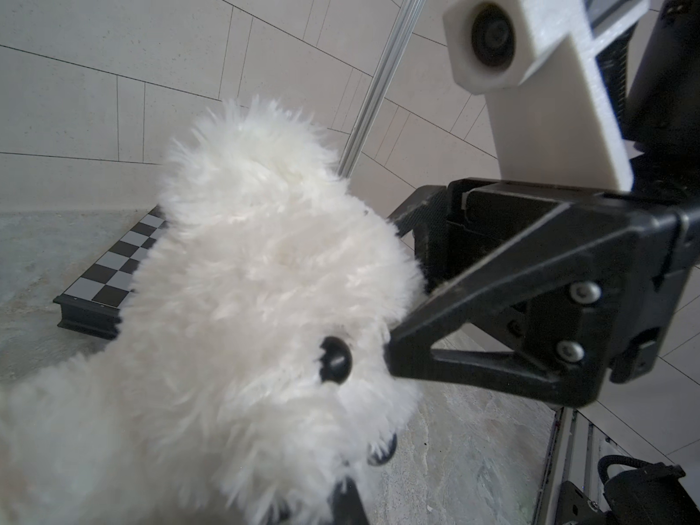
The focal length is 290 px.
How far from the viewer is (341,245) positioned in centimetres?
9.1

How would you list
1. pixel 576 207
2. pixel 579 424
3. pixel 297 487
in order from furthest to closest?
pixel 579 424 → pixel 576 207 → pixel 297 487

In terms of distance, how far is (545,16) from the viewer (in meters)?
0.101

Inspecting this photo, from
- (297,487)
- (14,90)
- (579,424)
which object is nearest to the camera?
(297,487)

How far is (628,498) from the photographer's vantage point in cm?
32.3

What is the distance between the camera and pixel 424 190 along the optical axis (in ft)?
0.544

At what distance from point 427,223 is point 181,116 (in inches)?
20.89

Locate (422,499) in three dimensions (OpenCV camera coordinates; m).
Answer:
(0.085, 0.264, 0.346)

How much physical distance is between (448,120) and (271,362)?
76.0 cm

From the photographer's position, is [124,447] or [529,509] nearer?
[124,447]

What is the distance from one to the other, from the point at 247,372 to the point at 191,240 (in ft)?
0.130

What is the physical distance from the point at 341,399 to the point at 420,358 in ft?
0.113

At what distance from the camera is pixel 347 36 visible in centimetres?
65.7

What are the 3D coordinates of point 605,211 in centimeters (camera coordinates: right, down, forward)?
(7.7, -1.4, 10.1)

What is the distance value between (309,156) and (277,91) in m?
0.602

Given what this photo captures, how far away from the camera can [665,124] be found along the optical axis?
0.146m

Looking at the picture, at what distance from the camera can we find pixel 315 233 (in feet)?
0.292

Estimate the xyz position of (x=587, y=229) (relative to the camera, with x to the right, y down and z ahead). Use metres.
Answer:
(0.071, -0.009, 0.098)

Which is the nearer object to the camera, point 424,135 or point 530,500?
point 530,500

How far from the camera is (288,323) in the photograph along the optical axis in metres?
0.076

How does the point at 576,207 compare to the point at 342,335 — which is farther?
the point at 576,207

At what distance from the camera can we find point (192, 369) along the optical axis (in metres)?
0.067

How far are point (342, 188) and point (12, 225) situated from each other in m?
0.533
